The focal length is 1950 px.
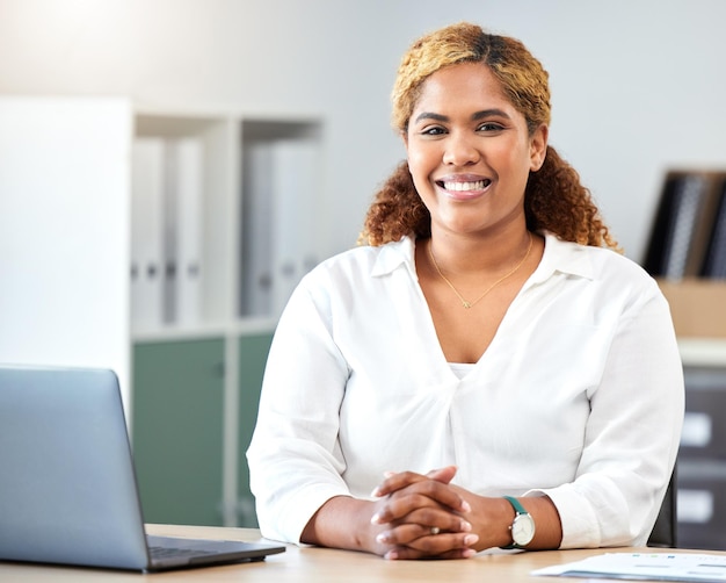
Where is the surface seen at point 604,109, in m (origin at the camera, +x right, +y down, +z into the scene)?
(0.75, -0.57, 6.09)

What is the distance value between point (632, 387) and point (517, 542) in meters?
0.35

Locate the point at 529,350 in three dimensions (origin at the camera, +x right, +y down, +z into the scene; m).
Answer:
(0.23, 0.08, 2.71)

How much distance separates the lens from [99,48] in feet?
20.2

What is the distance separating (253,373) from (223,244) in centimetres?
44

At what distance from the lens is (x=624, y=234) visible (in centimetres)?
612

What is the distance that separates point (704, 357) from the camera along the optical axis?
534cm

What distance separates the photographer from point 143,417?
212 inches

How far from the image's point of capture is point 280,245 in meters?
5.86

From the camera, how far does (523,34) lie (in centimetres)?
616

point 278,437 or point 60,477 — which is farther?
point 278,437

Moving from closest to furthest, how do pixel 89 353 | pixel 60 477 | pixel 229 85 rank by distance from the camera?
pixel 60 477, pixel 89 353, pixel 229 85

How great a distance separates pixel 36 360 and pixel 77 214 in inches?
16.7

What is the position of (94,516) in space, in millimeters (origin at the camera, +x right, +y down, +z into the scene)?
(-283, 236, 2054)

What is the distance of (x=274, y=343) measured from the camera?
9.39 ft

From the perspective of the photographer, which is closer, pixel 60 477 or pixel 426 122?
pixel 60 477

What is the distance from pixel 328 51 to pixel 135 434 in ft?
5.54

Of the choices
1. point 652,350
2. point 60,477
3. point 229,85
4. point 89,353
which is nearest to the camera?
point 60,477

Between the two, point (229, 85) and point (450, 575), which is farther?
point (229, 85)

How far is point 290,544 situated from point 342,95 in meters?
4.07

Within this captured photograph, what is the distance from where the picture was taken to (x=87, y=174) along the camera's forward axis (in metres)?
5.19

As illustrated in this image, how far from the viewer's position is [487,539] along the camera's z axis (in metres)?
2.36

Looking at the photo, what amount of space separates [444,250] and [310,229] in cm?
317
